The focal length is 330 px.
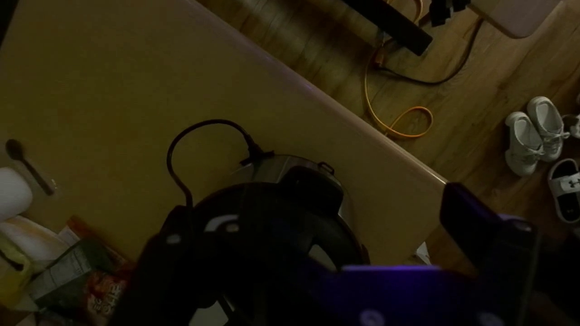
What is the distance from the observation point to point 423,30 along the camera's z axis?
4.227 ft

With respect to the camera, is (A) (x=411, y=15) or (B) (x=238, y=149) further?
(A) (x=411, y=15)

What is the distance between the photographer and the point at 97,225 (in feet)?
2.37

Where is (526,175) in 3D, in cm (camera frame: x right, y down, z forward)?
(97.5, 5.0, 138.2)

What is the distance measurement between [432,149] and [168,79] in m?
1.12

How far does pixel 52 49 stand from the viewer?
2.098 feet

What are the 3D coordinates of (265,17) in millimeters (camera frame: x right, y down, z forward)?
(-107, -586, 1329)

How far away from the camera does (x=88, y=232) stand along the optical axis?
723 millimetres

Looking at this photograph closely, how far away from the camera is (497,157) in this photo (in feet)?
4.51

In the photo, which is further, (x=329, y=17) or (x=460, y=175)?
(x=460, y=175)

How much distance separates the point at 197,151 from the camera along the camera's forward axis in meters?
0.66

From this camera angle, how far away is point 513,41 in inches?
50.19

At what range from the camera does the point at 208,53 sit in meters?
0.61

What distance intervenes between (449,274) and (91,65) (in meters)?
0.73

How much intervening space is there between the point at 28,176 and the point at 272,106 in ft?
1.81

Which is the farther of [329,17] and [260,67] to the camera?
[329,17]

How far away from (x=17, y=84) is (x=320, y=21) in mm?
1008

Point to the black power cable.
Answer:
(169, 158)
